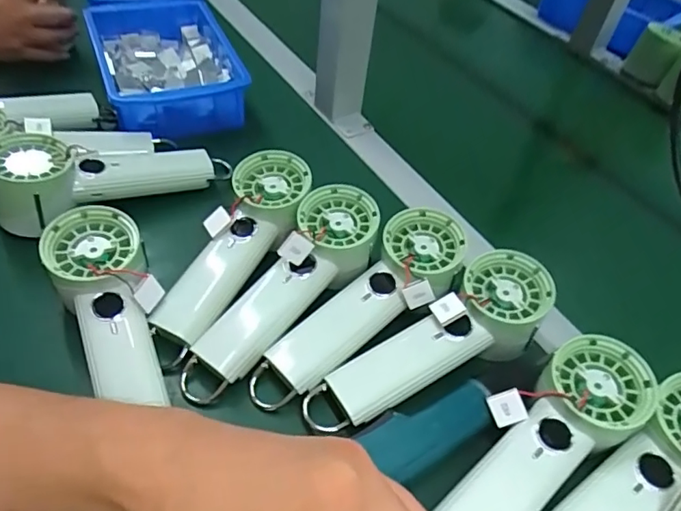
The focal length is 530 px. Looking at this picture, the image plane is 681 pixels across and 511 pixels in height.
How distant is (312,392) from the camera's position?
1.181ft

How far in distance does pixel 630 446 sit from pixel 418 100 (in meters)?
0.483

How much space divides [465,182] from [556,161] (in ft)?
0.881

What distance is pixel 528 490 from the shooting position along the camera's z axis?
0.314 m

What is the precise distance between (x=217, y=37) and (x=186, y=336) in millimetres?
381

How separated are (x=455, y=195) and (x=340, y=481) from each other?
0.718 metres

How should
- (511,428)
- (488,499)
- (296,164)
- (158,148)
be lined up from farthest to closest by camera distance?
(158,148)
(296,164)
(511,428)
(488,499)

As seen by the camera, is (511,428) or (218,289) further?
(218,289)

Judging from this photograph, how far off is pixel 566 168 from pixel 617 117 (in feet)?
0.428

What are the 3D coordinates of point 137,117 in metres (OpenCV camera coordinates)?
(-0.193, -0.131, 0.509)

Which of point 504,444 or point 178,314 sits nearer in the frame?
point 504,444

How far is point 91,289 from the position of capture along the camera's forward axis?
355 mm

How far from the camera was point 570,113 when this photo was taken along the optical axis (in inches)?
38.23

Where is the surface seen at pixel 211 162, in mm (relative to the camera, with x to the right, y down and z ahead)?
(-122, -88, 507)

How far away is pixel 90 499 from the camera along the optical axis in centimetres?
24.1

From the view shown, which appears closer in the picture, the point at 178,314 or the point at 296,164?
the point at 178,314

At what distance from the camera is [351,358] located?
0.374m

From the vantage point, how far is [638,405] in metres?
0.333

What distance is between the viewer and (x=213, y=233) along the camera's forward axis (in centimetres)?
41.2

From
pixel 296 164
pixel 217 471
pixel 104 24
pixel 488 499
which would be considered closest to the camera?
pixel 217 471

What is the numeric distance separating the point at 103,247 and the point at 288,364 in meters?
0.155

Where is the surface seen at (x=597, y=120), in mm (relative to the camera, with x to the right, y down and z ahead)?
(468, -246, 974)

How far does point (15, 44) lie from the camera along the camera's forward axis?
56.6cm
